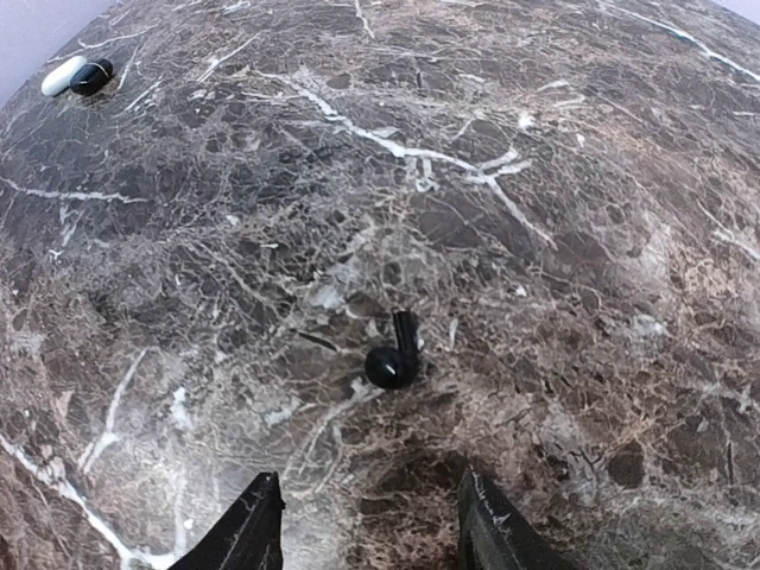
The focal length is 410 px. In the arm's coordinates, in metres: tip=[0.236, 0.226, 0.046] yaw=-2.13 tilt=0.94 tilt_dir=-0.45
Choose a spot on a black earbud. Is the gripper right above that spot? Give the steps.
Black earbud: pixel (392, 368)
Going straight down, the gripper lands at: (387, 489)
Offset right in the picture ≈ 0.004 m
Offset up in the picture ≈ 0.041 m
Picture right, in the arm's axes = (cos(yaw), sin(yaw)) = (cos(-2.13), sin(-2.13)) = (-0.531, -0.848)
Picture up, in the arm's axes = (-sin(yaw), cos(yaw)) = (0.848, -0.531)
Move = offset right · picture right + offset up · picture up = 0.004 · (-0.531, -0.848) + 0.041 · (0.848, -0.531) = (0.033, -0.025) m
New position = tip + move = (0.236, 0.226) + (0.033, -0.025) = (0.269, 0.201) m
Distance to move = √(0.033² + (-0.025)²) = 0.041 m
Lined up (within 0.02 m)? 0.041 ≥ 0.02, so no
